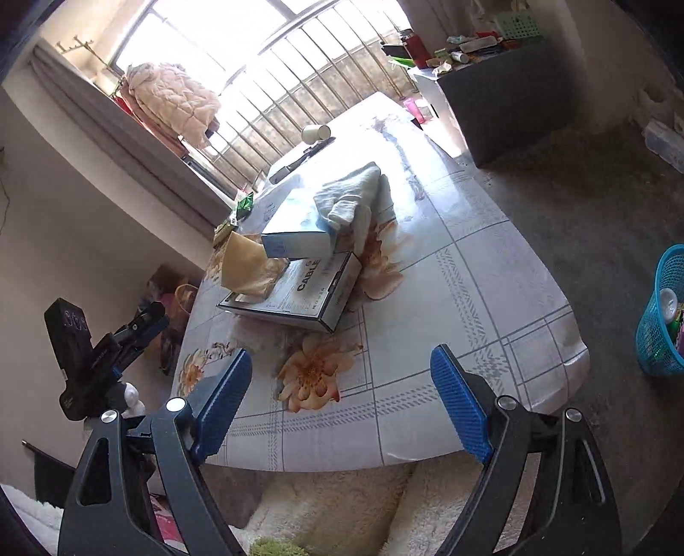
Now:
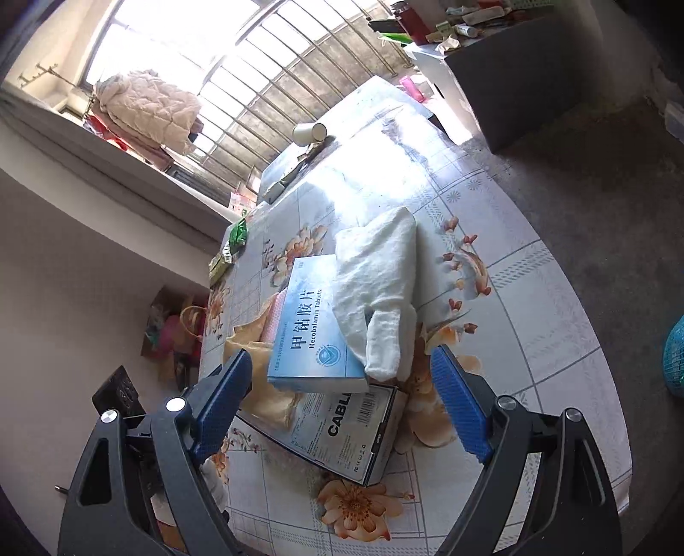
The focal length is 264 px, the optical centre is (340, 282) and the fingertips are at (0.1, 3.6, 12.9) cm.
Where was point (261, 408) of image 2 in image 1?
[246, 287]
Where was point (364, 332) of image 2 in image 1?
[331, 210]
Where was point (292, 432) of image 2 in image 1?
[268, 299]
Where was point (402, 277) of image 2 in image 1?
[362, 188]
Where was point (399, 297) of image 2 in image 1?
[358, 196]
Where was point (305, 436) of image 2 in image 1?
[279, 297]
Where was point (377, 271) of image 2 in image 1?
[346, 185]
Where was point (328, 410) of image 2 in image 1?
[300, 277]
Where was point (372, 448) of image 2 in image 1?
[328, 289]
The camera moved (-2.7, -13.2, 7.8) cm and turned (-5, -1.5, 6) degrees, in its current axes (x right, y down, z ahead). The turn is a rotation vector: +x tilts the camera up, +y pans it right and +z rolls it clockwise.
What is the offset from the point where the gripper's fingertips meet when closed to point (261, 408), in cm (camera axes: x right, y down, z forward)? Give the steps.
Same point in image 1: (246, 287)
Lens distortion: too large to triangulate
Estimated depth ~ 22.6 cm
Right of the camera ~ -7.6 cm
Down from the camera ~ 12.1 cm
Offset = (right, down, depth) - fingertips = (-7.6, 12.1, 22.6) - (0.1, 3.6, 12.9) = (-7.7, 8.5, 9.7) cm
Between the fingers? no
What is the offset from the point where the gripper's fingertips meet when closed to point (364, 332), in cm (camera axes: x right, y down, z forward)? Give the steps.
Same point in image 1: (331, 210)
Lens distortion: small
With the camera's turn undone = (331, 210) rotated by (5, 1.5, -6) degrees = (329, 186)
Shift in y = 186 - 332 = -146 px
Pixels from centre = 186 - 282 = -96 px
Depth = (focal length * move down - pixels from centre * move ahead) / shift = (264 * (-13.2) - (-96) * 7.8) / (-146) = (-3484.8 - (-748.8)) / (-146) = -2736 / (-146) = 18.7 cm
Right of the camera = (x - centre x) * depth / focal length = (364 - 340) * 18.7 / 264 = 1.7 cm
Down from the camera = (y - centre y) * depth / focal length = (332 - 282) * 18.7 / 264 = 3.5 cm
Offset = (right, down, depth) - fingertips = (1.7, 3.5, 18.7) - (0.1, 3.6, 12.9) = (1.6, -0.1, 5.8) cm
Between the fingers? no
